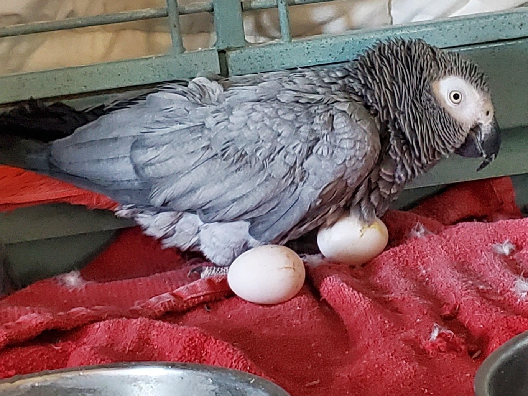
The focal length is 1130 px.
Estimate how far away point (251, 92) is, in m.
0.591
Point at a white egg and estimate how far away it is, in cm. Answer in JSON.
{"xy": [267, 275], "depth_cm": 56.6}
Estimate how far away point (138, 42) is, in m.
0.659
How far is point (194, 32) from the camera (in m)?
0.666
